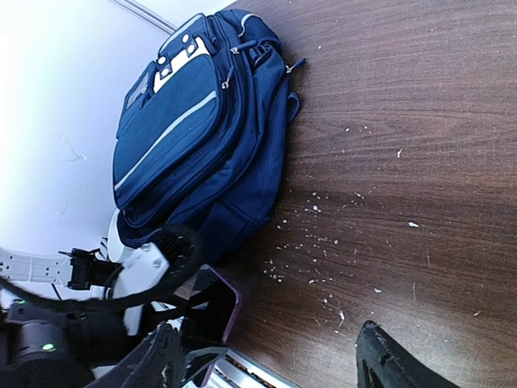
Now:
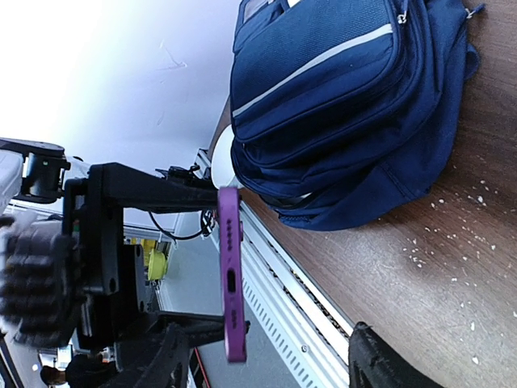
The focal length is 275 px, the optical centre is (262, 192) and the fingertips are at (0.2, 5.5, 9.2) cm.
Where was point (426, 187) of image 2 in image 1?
[266, 212]
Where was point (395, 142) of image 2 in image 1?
[228, 180]
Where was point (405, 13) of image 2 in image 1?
[227, 80]
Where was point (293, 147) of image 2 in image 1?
[156, 203]
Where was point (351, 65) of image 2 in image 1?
[189, 128]
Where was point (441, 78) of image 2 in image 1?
[261, 122]
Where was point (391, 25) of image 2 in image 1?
[215, 91]
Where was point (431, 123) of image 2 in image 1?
[260, 159]
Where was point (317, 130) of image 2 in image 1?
[171, 184]
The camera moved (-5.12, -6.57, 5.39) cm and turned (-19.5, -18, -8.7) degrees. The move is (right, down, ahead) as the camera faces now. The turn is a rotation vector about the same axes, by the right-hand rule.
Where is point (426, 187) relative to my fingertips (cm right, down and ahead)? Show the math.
In image 1: (266, 212)
Lens distortion: too large to triangulate
Estimated depth ≈ 22.2 cm
Right of the camera ≈ 15.1 cm
Down from the camera ≈ -0.4 cm
From the fingertips = (right, down, depth) − fingertips = (15.1, -0.4, 22.2) − (0.2, 5.5, 9.2) = (14.9, -5.9, 13.0) cm
Between the fingers? no
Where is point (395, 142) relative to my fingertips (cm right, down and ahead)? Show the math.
In image 1: (228, 180)
Lens distortion: too large to triangulate
Estimated depth ≈ 21.3 cm
Right of the camera ≈ 11.4 cm
Down from the camera ≈ -4.2 cm
From the fingertips = (right, down, depth) − fingertips = (11.4, -4.2, 21.3) − (0.2, 5.5, 9.2) = (11.2, -9.7, 12.1) cm
Between the fingers? no
